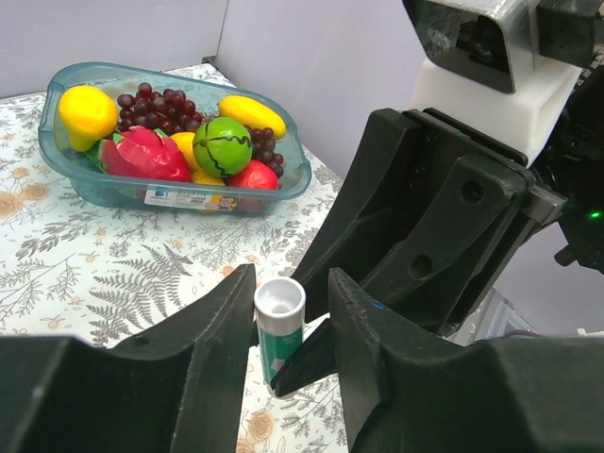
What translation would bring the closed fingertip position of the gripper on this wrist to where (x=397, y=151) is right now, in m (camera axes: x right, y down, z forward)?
(0.044, -0.050, 0.003)

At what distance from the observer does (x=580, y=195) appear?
0.207m

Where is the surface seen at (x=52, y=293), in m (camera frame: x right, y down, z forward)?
(-0.271, 0.071, 0.410)

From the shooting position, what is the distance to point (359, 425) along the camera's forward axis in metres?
0.080

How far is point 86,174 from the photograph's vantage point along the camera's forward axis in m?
0.425

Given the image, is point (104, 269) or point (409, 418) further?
point (104, 269)

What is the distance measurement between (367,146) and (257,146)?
441 mm

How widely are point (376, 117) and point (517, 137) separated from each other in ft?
0.179

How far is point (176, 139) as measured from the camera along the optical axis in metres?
0.543

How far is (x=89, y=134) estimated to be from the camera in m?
0.483

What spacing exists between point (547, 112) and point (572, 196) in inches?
3.79

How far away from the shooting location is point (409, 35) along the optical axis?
0.593 m

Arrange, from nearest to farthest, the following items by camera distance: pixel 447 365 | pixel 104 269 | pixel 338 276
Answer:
pixel 447 365, pixel 338 276, pixel 104 269

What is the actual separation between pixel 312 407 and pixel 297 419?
2.5 cm

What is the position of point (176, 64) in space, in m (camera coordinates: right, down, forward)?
(-0.254, -0.356, 0.792)

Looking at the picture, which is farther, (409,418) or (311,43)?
(311,43)

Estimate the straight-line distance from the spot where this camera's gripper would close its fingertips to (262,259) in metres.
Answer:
0.406

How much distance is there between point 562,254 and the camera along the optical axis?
23.4 cm

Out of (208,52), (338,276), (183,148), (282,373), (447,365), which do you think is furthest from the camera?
(208,52)

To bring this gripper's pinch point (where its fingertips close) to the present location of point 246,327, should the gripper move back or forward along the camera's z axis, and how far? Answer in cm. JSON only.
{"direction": "back", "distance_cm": 2.1}

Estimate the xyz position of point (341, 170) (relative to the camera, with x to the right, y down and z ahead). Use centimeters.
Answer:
(9.8, -12.5, 78.0)

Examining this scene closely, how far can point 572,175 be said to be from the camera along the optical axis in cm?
19.5

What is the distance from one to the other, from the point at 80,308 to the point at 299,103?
56.4 centimetres

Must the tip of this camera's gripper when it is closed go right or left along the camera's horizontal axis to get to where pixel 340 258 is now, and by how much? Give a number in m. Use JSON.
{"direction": "right", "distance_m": 0.022}

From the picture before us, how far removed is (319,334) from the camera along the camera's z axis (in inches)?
6.08

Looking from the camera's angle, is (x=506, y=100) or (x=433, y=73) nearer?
(x=506, y=100)

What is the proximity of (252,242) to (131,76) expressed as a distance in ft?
1.050
